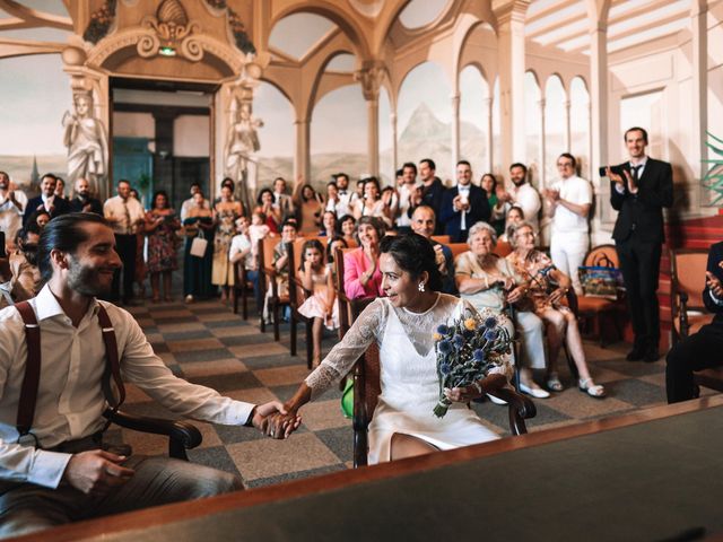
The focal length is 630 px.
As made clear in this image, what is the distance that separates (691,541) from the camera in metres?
0.94

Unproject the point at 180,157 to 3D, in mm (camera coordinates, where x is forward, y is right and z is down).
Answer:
(15148, -4341, -2718)

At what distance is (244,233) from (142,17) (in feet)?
13.4

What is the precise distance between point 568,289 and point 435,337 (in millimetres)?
2992

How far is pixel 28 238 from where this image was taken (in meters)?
4.41

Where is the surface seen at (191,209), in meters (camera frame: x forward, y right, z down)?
(9.24, -2.48, -0.90)

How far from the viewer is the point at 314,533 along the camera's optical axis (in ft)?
3.18

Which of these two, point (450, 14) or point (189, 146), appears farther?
point (189, 146)

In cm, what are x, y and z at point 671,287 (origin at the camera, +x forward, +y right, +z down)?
(450, 221, 12)

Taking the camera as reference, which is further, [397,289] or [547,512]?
[397,289]

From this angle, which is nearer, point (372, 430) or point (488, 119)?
point (372, 430)

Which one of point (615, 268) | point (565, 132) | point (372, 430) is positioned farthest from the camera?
point (565, 132)

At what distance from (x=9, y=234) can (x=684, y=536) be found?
331 inches

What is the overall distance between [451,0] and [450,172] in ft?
7.74

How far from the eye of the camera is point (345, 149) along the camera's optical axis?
1133 cm

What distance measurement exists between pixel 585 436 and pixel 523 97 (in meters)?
6.69

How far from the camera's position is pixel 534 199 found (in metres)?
6.94

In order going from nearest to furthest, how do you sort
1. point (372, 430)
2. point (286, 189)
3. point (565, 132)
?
point (372, 430), point (565, 132), point (286, 189)

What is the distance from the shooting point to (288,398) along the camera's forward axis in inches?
167

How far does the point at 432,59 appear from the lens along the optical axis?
9.52 m

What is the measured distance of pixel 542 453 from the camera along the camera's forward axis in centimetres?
129

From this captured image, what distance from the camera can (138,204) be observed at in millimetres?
8875

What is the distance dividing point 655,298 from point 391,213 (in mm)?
3016
